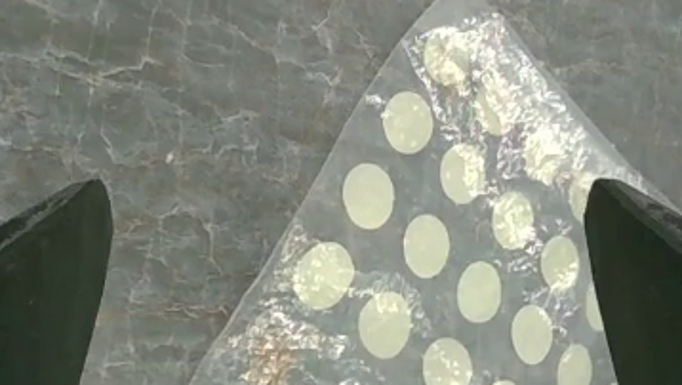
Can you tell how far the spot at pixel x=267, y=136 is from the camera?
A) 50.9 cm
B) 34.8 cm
B
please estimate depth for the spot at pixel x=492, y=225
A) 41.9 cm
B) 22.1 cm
A
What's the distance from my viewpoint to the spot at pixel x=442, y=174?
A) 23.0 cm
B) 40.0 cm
B
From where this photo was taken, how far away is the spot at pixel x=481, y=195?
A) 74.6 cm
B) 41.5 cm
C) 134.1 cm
B
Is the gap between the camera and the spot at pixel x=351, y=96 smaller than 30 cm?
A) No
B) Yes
A
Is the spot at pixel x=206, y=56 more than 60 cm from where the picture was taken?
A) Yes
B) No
B
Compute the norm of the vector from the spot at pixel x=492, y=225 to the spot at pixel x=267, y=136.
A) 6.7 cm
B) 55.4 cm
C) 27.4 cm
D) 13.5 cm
D
